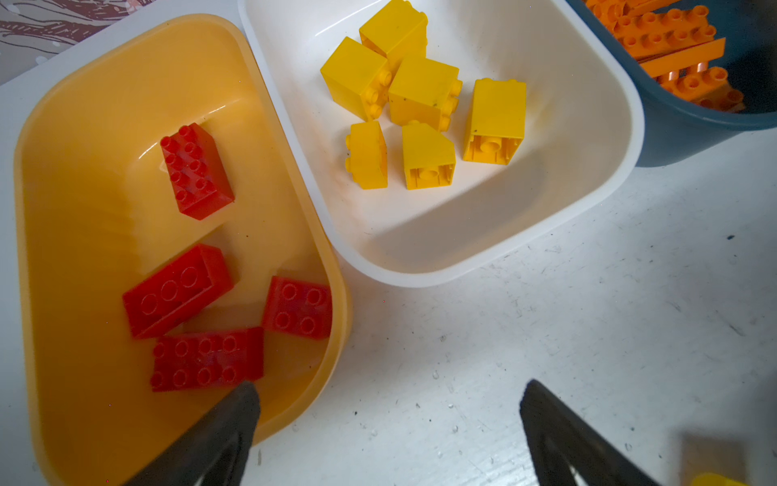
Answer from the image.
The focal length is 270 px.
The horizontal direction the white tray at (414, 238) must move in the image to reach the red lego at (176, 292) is left.
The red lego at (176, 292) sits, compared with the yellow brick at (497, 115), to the left in the photo.
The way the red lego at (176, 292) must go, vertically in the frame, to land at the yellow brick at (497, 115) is up.
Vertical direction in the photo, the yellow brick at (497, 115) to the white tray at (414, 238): down.
